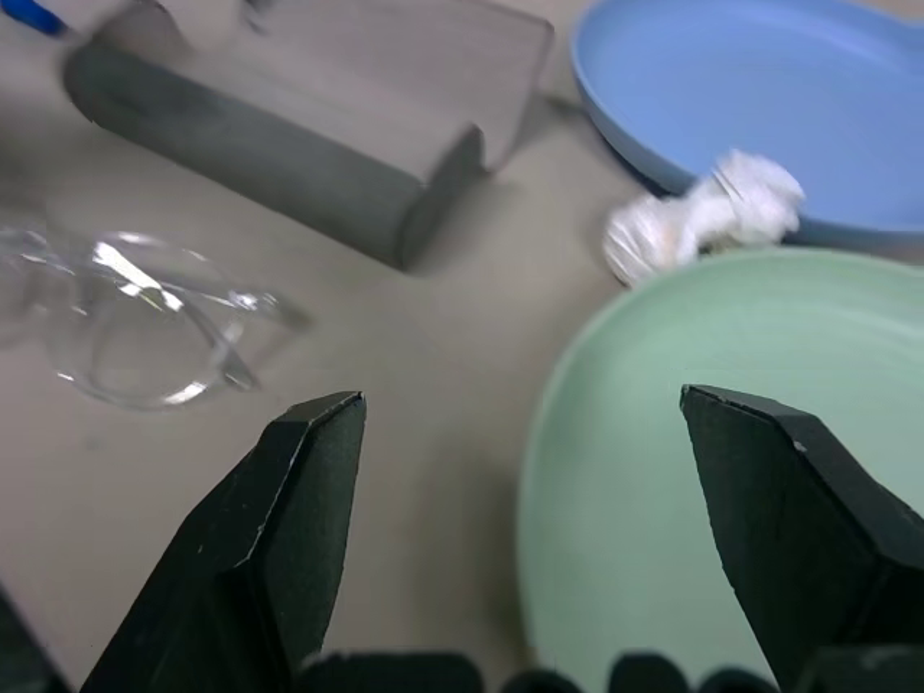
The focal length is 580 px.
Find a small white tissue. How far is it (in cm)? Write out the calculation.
Location: (745, 205)
Endpoints: (603, 241), (797, 184)
Apparent size = √((797 - 603)² + (241 - 184)²) = 202 px
Real size ≈ 5.9 cm
Depth = focal length × real size / apparent size = 580 × 5.9 / 202 = 16.9 cm
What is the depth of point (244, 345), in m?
0.168
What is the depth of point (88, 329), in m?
0.166
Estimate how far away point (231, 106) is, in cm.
17.8
